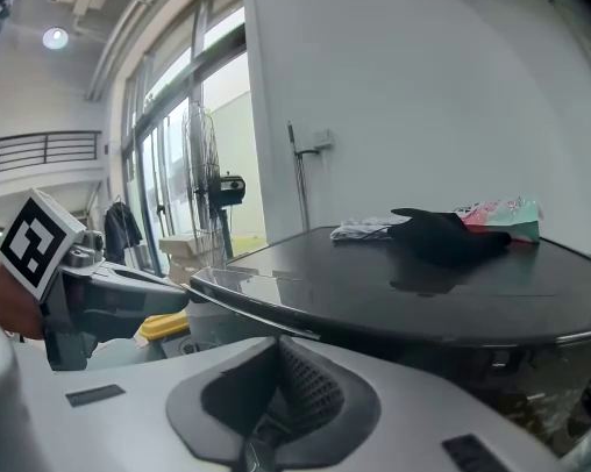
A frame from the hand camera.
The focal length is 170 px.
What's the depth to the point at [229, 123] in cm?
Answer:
Approx. 140.1 centimetres
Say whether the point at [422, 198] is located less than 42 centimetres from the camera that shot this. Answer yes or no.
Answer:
No
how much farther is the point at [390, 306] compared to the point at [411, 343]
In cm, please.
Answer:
Approx. 2.9 centimetres
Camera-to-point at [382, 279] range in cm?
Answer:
Approx. 15.1 centimetres
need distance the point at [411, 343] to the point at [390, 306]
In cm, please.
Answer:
Approx. 3.2 centimetres
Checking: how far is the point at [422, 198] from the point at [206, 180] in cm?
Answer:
Approx. 97.6 centimetres
